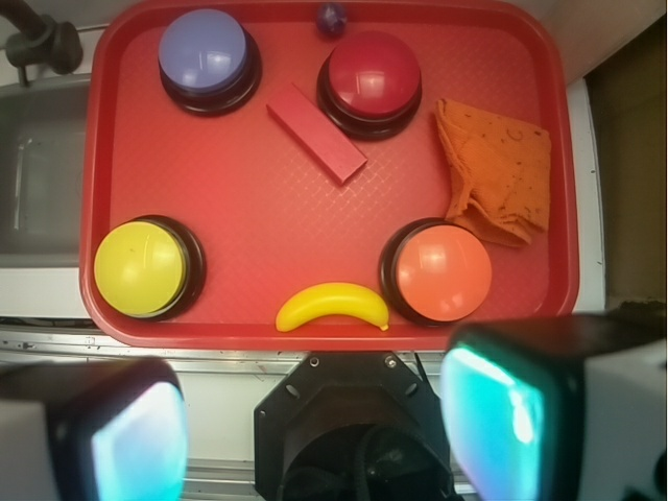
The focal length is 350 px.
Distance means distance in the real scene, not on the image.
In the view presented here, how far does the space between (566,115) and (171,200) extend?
0.346 meters

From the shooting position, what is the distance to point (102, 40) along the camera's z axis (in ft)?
0.930

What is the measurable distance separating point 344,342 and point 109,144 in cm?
26.0

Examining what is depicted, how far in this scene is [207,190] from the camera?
0.290 m

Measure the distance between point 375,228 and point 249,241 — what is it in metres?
0.105

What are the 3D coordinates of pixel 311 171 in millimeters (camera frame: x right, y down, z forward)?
(-5, -71, 292)

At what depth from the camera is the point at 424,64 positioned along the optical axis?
0.299 meters

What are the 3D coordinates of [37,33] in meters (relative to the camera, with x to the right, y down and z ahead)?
(-0.245, -0.193, 0.265)

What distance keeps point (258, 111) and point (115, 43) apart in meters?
0.144

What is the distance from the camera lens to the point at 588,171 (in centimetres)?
30.4

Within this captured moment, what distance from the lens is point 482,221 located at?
27.1 centimetres

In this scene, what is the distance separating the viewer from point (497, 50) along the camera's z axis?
301mm

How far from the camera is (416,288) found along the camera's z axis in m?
0.253

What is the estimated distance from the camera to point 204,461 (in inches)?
11.30

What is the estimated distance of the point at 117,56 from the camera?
29.2 centimetres

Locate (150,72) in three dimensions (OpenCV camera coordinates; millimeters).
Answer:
(-148, -163, 295)

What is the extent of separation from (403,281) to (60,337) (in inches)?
11.93

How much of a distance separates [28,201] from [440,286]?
369 millimetres
